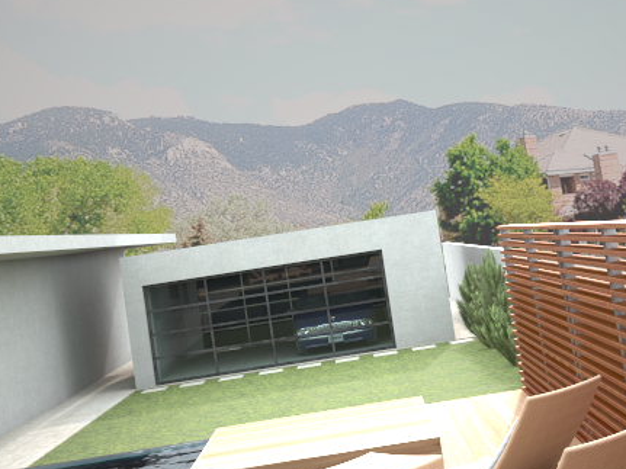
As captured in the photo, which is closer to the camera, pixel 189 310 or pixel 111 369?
pixel 189 310

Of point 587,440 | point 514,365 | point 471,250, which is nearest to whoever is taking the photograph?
point 587,440

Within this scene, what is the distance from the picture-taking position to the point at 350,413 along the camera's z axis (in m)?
12.3

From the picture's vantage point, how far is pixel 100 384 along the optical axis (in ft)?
99.1

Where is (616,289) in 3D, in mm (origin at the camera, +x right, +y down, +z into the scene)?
(1928, 349, 8119)

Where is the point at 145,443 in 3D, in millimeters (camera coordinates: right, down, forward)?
(-2369, 2961, 18873)

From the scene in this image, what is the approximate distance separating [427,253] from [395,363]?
365cm

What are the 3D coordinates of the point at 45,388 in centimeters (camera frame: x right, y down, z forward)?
(-527, 301, 2618)

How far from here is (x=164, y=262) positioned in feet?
90.5

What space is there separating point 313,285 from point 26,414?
654 cm

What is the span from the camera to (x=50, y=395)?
1042 inches

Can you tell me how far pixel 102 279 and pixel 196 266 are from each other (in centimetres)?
662

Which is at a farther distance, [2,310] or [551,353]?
[2,310]

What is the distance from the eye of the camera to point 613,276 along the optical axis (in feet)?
26.6

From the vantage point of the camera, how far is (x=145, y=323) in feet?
90.5

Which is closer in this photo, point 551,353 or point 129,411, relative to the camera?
point 551,353

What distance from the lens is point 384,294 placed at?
90.6ft

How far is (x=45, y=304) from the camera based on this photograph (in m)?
27.1

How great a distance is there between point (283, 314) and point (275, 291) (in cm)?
53

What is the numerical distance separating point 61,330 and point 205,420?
28.3ft

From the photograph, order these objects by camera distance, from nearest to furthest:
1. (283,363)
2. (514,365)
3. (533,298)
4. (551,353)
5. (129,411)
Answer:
(551,353) → (533,298) → (514,365) → (129,411) → (283,363)

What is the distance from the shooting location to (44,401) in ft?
85.1

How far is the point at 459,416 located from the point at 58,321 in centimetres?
1689
